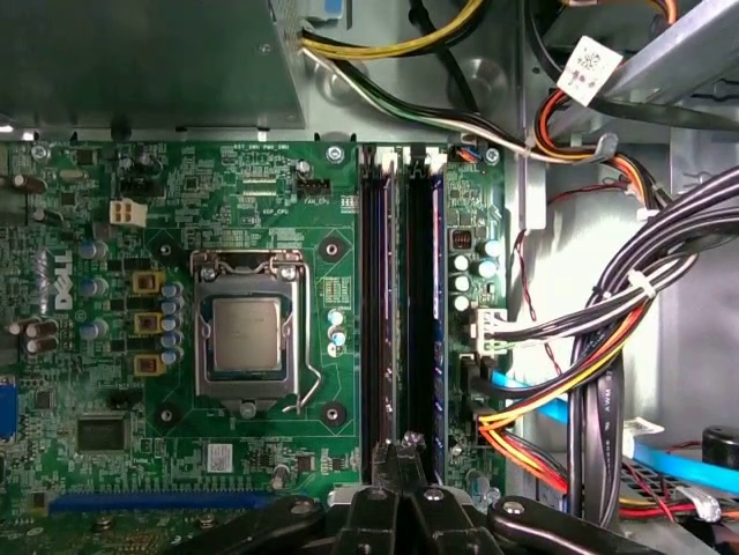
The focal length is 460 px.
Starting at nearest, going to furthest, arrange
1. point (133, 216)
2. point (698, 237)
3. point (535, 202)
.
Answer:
point (698, 237), point (133, 216), point (535, 202)

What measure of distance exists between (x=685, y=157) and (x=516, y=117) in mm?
78

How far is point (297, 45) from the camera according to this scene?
0.18 meters

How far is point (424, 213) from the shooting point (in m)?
0.20

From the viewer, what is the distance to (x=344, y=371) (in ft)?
0.69

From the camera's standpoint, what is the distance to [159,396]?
0.21 metres

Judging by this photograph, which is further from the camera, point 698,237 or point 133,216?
point 133,216

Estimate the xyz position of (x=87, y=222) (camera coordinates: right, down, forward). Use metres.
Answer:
(-0.127, -0.028, 0.206)

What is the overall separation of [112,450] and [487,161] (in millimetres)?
216

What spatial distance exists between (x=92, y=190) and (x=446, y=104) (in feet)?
0.56

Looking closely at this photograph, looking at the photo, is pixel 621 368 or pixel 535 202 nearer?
pixel 621 368

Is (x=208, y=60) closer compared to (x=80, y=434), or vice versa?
(x=208, y=60)

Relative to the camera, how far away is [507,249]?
8.73 inches

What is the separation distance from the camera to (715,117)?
0.486 feet

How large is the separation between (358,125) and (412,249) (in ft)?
0.22

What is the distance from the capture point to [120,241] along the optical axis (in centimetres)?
20.6

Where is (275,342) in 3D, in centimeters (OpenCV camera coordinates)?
(-4.1, 2.6, 20.3)

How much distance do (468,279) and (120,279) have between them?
0.16 meters

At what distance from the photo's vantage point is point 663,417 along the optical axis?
23.4 centimetres

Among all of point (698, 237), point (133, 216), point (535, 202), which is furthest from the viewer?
point (535, 202)

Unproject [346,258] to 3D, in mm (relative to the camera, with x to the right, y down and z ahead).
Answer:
(-10, -12, 210)

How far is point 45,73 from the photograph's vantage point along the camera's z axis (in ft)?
0.52

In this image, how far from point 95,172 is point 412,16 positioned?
0.547ft
